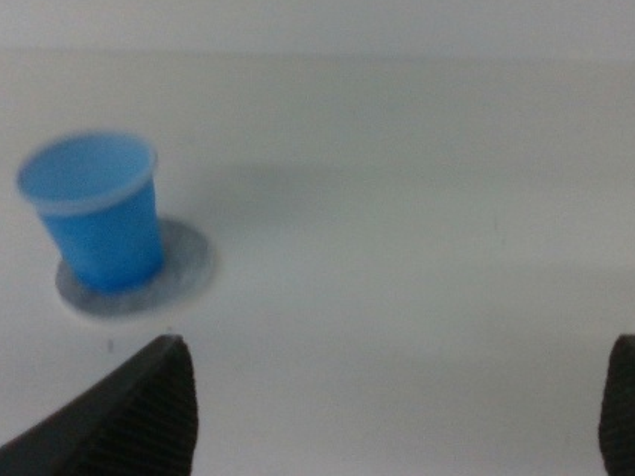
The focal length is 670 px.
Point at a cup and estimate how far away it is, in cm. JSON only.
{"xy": [97, 215], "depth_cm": 33.6}
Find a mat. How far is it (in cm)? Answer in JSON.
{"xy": [187, 263], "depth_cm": 40.1}
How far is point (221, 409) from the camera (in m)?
0.33
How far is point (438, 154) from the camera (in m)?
0.49
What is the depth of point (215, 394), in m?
0.33
